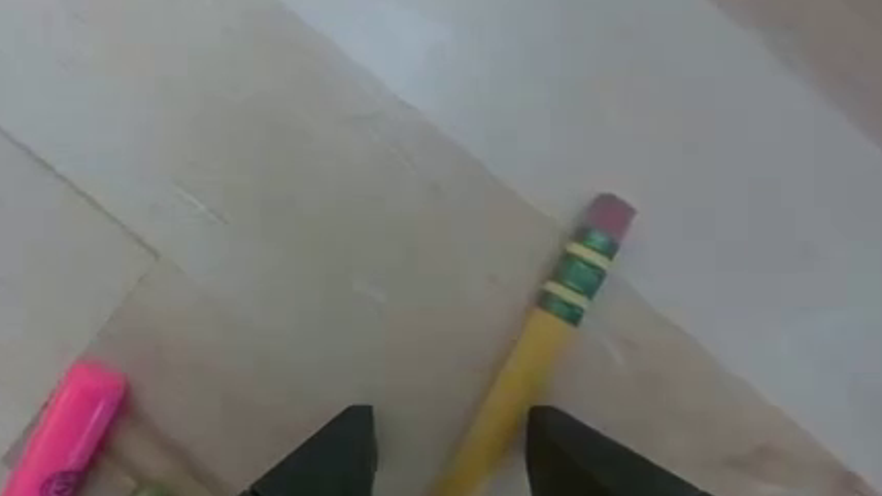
If I wanted my jaws lined up with the pink highlighter at (46, 490), how far would I slide sideways? Roughly is fine. Use a full sentence.
Answer: Laterally, the pink highlighter at (46, 490) lies away from the gripper tips by 6 centimetres left.
Which direction, left or right, aligns the end effector with the yellow pencil at (520, 387)? Use a full sentence.
Answer: To bring the tool in line with the yellow pencil at (520, 387), nudge it right.
